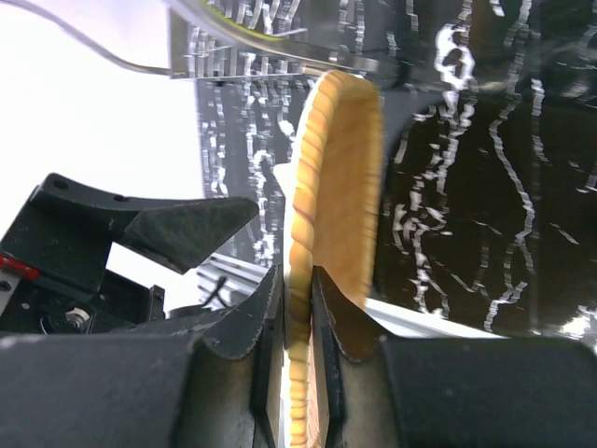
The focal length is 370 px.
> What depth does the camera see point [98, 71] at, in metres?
Approximately 0.663 metres
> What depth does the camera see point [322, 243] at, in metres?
Approximately 0.171 metres
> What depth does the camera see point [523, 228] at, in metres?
Approximately 0.213 metres
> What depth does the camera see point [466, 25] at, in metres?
Approximately 0.229 metres
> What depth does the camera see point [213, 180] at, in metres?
Approximately 0.646 metres
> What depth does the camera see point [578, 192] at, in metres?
Approximately 0.188 metres
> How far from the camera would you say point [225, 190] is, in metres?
Approximately 0.603 metres
